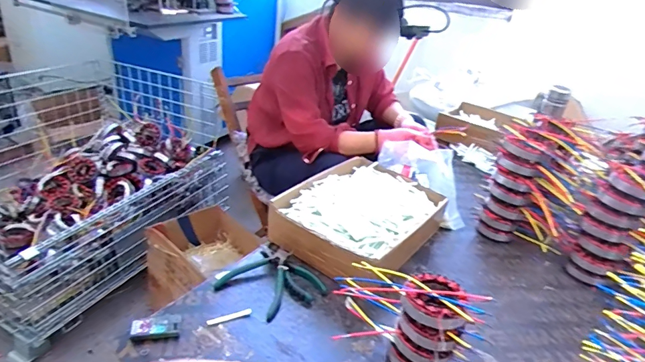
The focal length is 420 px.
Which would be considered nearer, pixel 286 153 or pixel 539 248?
pixel 539 248

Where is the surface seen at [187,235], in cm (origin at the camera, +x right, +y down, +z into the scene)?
(-43.8, 17.8, 135.2)

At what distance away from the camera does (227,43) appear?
2175mm

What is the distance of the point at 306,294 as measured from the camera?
69.7cm

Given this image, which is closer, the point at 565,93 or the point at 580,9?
the point at 565,93

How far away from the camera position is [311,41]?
1.147 meters

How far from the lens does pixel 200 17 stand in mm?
1897

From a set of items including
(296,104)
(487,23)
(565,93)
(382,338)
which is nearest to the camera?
(382,338)

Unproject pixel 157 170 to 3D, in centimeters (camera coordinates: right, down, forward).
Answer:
(-58.2, -3.8, 147.1)

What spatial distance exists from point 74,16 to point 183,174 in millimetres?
986

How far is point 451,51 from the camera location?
6.795 ft

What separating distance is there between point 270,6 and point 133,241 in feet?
5.255

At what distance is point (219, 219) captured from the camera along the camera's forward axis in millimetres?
1392

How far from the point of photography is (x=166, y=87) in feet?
5.181

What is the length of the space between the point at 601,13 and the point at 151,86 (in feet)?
6.102

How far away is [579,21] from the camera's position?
1792 millimetres

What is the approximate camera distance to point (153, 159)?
147.4 centimetres

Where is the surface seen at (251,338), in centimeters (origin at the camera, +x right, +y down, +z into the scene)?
(-10.6, 23.7, 62.9)

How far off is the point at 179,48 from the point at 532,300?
5.987 feet

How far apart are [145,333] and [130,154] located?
101.8cm

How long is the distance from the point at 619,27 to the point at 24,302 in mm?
2309

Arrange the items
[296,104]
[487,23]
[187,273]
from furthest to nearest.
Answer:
[487,23]
[187,273]
[296,104]

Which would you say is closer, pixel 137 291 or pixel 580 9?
pixel 137 291
